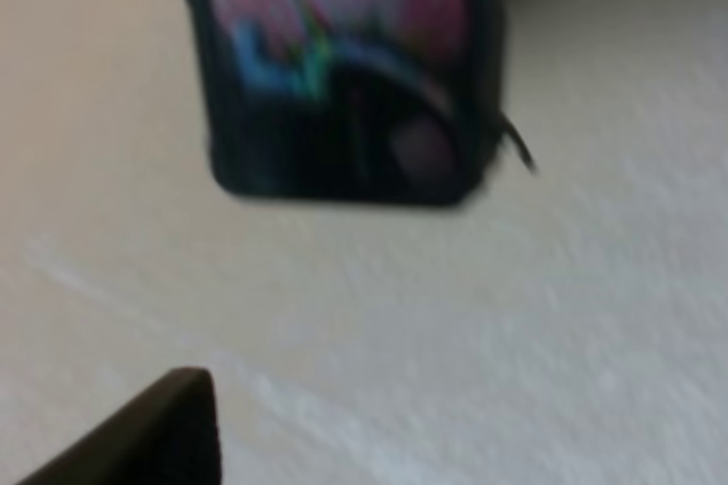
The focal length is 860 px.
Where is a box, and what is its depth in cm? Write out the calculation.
Location: (340, 64)
Edge pixels: (199, 65), (504, 15)
Apparent size = sqrt((504 - 199)^2 + (65 - 15)^2) = 309 px
Physical size: about 4.3 cm
Depth = focal length * physical size / apparent size = 860 * 4.3 / 309 = 12.0 cm
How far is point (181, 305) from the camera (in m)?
0.24
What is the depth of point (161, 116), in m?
0.21
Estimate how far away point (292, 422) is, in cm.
26.6
